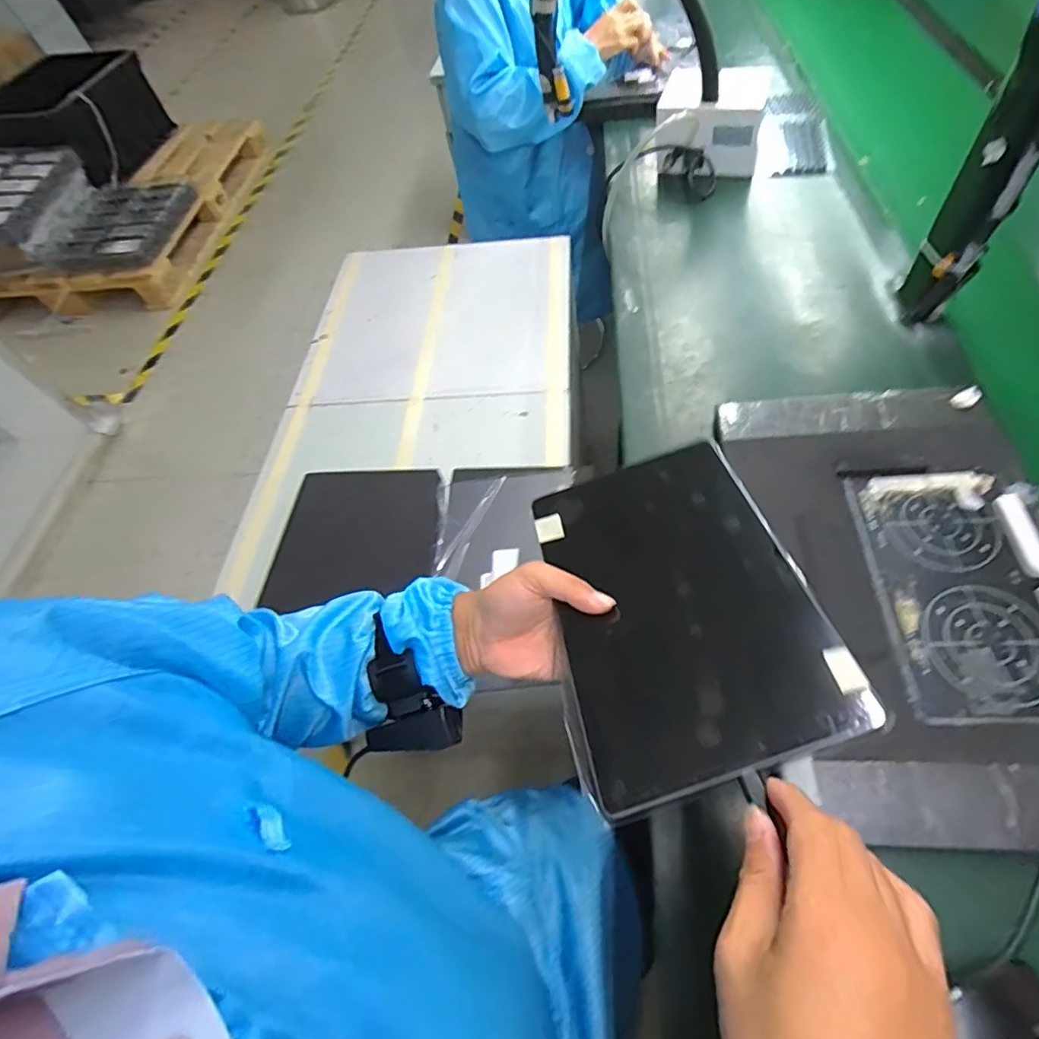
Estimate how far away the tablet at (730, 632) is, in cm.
39.6
